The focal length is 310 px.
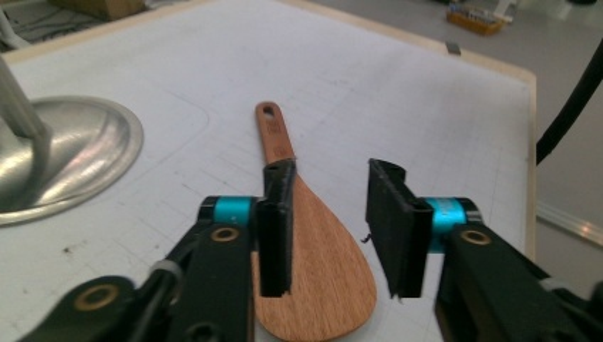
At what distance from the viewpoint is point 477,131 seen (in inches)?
13.12

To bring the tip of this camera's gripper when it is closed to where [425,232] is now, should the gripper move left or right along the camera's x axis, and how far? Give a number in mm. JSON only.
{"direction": "right", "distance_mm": 20}

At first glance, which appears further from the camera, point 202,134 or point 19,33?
point 19,33

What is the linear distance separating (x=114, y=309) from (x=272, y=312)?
0.428ft

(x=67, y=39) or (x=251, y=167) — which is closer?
(x=251, y=167)

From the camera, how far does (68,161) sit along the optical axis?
22.8 centimetres

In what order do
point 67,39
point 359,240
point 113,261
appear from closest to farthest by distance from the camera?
1. point 113,261
2. point 359,240
3. point 67,39

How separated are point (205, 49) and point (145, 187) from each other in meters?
0.240

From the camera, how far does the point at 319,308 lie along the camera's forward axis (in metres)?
0.171

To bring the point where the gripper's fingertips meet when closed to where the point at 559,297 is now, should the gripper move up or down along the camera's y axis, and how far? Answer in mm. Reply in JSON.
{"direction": "down", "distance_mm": 17}

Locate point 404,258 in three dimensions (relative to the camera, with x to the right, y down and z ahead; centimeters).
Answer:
(2.7, 2.3, 7.9)

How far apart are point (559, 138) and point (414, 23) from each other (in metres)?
2.607

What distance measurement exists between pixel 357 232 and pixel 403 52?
350 millimetres

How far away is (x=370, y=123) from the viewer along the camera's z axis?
1.046ft

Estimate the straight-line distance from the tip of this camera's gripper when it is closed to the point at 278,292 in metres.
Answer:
0.044

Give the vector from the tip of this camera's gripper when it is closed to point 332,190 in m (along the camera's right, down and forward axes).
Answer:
(0.015, 0.010, 0.134)

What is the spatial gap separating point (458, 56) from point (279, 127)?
0.407 m

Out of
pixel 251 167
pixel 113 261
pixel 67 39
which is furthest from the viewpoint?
pixel 67 39

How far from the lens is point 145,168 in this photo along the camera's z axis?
0.240 meters

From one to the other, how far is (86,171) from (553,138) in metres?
0.448

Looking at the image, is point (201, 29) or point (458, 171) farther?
point (201, 29)

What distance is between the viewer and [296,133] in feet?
0.963

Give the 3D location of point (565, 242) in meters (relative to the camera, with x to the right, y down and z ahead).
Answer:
(0.827, 0.228, 0.952)

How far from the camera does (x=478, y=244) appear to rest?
2.63 inches

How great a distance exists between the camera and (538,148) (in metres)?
0.350

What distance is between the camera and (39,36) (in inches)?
65.67

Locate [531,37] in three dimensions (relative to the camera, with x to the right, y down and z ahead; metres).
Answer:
(1.960, -1.120, 2.590)
